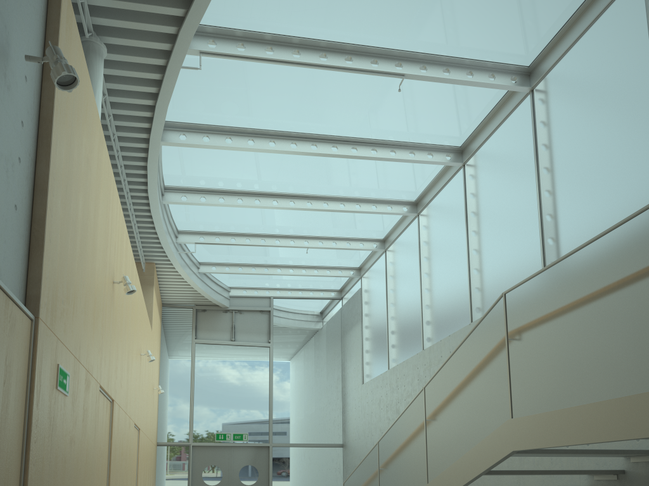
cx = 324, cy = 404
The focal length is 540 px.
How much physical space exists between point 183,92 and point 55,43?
3923mm

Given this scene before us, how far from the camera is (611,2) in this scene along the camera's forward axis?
5356 millimetres

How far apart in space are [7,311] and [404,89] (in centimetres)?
612

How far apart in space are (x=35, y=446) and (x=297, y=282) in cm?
1171

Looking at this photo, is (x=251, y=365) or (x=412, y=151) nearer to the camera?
(x=412, y=151)

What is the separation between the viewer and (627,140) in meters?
5.12

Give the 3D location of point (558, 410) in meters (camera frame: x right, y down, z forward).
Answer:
(1.55, 0.04, 3.56)

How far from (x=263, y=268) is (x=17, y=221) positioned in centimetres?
1021

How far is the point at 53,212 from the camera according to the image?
3.02 m

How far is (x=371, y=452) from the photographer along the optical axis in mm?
7276

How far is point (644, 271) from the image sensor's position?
9.61 ft

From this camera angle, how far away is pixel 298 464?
45.5 feet

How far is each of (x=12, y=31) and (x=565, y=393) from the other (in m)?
3.60

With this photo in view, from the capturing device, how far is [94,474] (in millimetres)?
4569

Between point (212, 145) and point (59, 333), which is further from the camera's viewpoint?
point (212, 145)

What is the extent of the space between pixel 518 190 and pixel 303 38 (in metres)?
3.13

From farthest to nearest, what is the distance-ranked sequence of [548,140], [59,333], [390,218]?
[390,218]
[548,140]
[59,333]

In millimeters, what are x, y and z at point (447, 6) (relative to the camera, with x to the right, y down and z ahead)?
(1261, -4090, 5534)

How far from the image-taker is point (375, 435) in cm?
1175

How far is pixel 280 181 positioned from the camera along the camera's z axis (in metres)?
8.81

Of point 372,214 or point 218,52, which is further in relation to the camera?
point 372,214

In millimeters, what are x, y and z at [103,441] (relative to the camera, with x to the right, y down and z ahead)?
(-2126, 361, 5182)

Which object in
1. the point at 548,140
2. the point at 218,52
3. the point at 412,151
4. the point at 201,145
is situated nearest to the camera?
the point at 218,52
